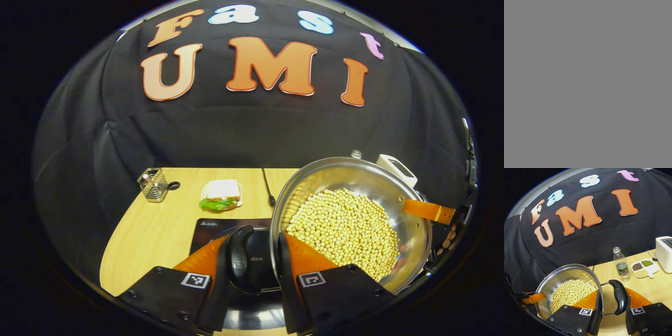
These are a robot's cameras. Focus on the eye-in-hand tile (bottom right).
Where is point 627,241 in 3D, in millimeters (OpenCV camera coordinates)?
(305, -94, 535)

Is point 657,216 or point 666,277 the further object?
point 657,216

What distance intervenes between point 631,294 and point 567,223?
0.61m

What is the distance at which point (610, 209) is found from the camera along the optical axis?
0.45 meters

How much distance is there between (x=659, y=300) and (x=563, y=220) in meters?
0.80

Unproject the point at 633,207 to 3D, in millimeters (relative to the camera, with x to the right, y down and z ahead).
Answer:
(296, -381, 399)

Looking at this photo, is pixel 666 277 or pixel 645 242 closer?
pixel 666 277

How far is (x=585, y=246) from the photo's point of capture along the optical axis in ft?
2.04

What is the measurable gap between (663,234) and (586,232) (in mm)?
660

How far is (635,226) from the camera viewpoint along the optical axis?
464 millimetres

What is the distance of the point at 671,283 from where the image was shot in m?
0.15

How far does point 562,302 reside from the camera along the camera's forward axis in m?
0.18

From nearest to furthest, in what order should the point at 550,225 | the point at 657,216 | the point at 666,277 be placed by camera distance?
the point at 666,277 → the point at 657,216 → the point at 550,225

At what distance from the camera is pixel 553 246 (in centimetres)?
67.8

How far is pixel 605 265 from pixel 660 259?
15.43 inches

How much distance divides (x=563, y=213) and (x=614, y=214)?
394mm

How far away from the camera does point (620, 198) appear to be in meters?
0.39

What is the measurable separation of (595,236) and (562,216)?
1.140 feet

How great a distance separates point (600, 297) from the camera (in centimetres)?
10.3

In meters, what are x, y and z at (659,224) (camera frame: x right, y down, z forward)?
(0.547, -0.272, 0.370)

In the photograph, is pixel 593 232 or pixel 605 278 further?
pixel 593 232

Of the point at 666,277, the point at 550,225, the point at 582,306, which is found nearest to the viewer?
the point at 582,306

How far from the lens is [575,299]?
175 mm
